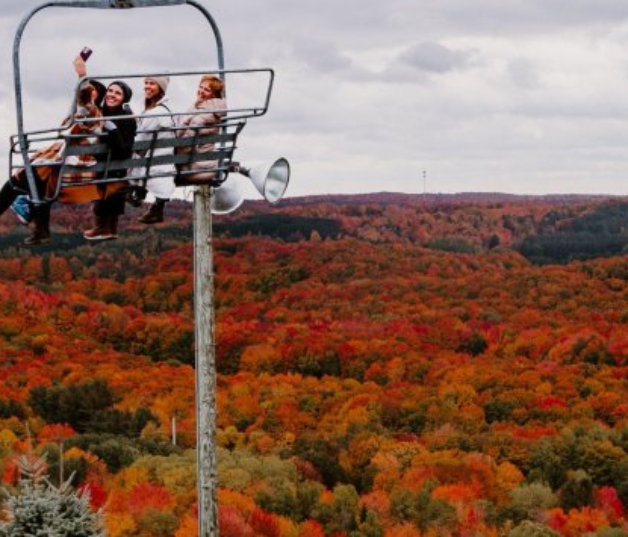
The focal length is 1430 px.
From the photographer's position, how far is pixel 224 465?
79601 millimetres

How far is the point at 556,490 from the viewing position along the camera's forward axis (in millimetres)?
81555

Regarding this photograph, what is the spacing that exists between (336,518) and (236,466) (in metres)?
8.19

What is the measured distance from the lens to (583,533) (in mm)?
71827

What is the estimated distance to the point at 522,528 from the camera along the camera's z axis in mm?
68044

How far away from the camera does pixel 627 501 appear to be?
3237 inches

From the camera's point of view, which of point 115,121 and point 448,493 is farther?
point 448,493

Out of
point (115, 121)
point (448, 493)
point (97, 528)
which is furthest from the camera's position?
point (448, 493)

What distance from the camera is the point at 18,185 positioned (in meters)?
11.4

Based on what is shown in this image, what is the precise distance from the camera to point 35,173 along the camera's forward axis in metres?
11.4

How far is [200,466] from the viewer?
570 inches

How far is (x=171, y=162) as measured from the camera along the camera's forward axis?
11.9 metres

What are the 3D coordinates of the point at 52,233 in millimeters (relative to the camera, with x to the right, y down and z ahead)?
(-2224, -294, 12002)

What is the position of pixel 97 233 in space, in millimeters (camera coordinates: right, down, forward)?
(-1905, -305, 12467)

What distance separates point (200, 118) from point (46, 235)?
162 centimetres

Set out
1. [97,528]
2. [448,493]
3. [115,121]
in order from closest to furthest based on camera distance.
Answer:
[115,121] → [97,528] → [448,493]

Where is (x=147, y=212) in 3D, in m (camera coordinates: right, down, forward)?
(-1.49, -0.50, 12.70)

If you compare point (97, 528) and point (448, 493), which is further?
point (448, 493)

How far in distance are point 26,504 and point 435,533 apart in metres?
54.1

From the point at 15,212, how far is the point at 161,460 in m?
68.1

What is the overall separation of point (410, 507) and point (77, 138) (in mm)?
63688

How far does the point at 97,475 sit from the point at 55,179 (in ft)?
230
